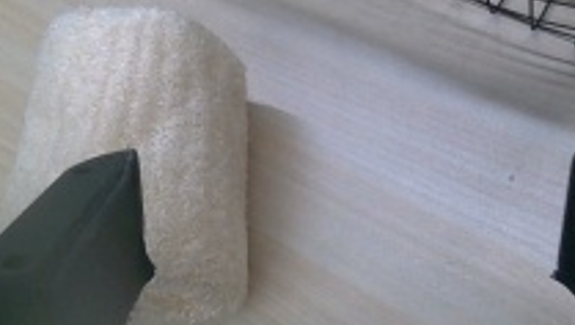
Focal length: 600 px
### Give me the range from the camera to pixel 345,141.
7.3 in.

### Which of the two, pixel 364,172 or pixel 86,249, is further from the camera?
Pixel 364,172.

### Say the depth of pixel 152,183.
5.7 in.

### please estimate depth for pixel 469,103
6.8 in.

### In this picture, how far from the camera is pixel 342,268?
6.8 in.

### what is distance of pixel 295,139 to the camera
7.6 in.

